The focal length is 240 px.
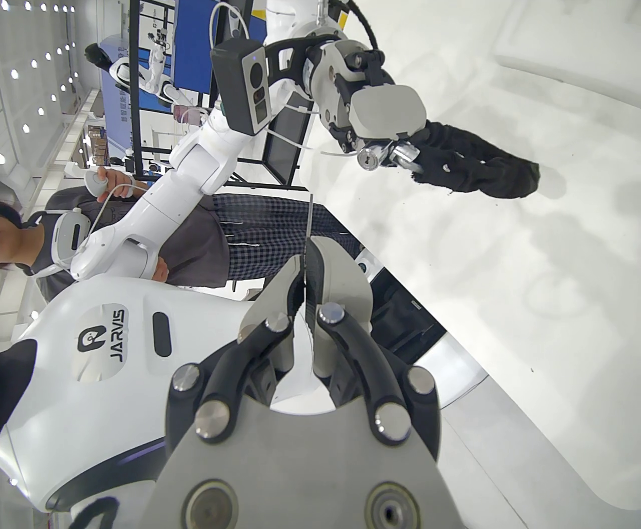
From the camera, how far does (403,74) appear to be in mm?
481

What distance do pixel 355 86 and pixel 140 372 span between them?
15.42 inches

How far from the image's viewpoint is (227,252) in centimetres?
84.1

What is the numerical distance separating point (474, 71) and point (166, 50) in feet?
12.403

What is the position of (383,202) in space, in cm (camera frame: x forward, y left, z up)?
(55.9, -17.0, 12.6)

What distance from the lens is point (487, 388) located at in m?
0.940

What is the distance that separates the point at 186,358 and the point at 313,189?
1.938 feet

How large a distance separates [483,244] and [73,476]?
61.1cm

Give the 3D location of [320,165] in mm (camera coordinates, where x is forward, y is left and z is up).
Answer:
(737, -28, 280)

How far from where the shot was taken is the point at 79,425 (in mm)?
234

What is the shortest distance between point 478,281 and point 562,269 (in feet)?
0.390

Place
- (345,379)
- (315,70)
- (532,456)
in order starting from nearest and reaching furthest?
1. (345,379)
2. (315,70)
3. (532,456)

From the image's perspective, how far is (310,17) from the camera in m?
0.247

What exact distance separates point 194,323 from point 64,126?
22.143ft

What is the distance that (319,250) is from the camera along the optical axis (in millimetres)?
112

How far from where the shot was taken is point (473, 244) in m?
0.414

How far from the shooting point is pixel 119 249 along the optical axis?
1.468ft

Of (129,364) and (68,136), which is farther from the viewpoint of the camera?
(68,136)

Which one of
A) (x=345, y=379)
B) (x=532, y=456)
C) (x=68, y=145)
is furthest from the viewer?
(x=68, y=145)

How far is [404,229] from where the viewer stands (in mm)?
522

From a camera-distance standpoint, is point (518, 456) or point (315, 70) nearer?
point (315, 70)

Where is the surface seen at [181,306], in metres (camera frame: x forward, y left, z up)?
(0.404, 0.218, -0.085)

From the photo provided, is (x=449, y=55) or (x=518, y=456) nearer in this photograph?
(x=449, y=55)
